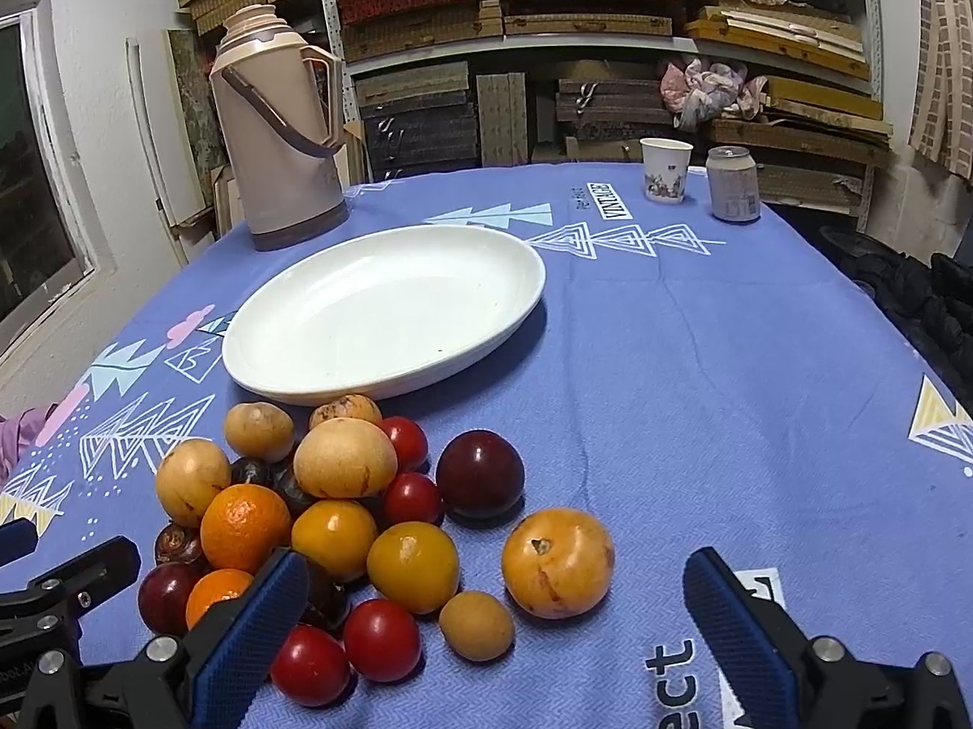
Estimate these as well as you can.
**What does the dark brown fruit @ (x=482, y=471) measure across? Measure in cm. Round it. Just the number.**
4

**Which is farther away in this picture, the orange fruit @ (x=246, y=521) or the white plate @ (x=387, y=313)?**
white plate

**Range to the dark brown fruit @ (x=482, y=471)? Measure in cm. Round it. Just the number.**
20

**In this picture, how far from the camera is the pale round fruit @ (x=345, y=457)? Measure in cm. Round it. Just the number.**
19

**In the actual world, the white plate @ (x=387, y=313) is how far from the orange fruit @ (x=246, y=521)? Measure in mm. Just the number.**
229

